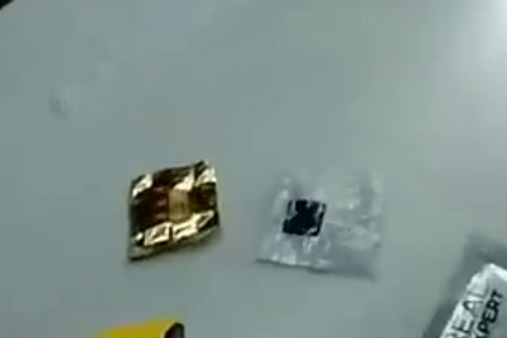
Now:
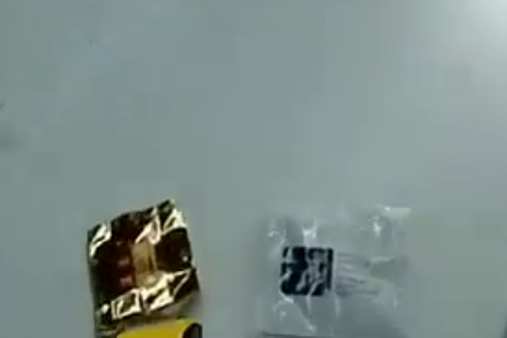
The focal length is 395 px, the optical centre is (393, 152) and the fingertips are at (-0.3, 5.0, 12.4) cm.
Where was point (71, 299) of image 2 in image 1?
[107, 231]
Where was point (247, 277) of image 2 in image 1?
[260, 219]
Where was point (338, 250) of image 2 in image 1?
[330, 205]
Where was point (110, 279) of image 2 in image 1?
[147, 214]
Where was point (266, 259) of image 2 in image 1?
[275, 207]
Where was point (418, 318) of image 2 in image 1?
[384, 260]
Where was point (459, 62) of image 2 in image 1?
[454, 77]
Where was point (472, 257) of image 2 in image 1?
[433, 220]
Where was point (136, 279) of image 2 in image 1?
[169, 215]
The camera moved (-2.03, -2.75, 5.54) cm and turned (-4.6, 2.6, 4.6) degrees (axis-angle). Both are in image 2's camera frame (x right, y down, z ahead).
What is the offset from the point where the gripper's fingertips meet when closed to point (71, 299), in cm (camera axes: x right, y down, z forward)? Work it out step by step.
Match in image 1: (107, 231)
Lens distortion: too large to triangulate
Depth by eye ≈ 14.0 cm
Right of the camera ≈ -16.4 cm
Down from the camera ≈ 7.5 cm
Offset = (right, down, depth) - fingertips = (-16.4, 7.5, 14.0) - (-0.3, 5.0, 12.4) = (-16.1, 2.5, 1.6) cm
Is that point where the fingertips would close? no
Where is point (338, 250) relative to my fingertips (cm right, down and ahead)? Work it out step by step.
Match in image 1: (330, 205)
Lens distortion: small
Corrected for the turn = (330, 205) rotated by (4.6, -2.6, -4.6) degrees = (315, 179)
Shift in y = 179 - 250 = -71 px
Pixels from centre = 179 - 152 = 27 px
Depth = (focal length * move down - pixels from centre * move ahead) / shift = (395 * (-2.75) - 27 * 5.54) / (-71) = (-1086.25 - 149.58) / (-71) = -1235.83 / (-71) = 17.4 cm
Right of the camera ≈ -2.5 cm
Down from the camera ≈ 4.5 cm
Offset = (right, down, depth) - fingertips = (-2.5, 4.5, 17.4) - (-0.3, 5.0, 12.4) = (-2.2, -0.5, 5.0) cm
Is that point where the fingertips would close? no
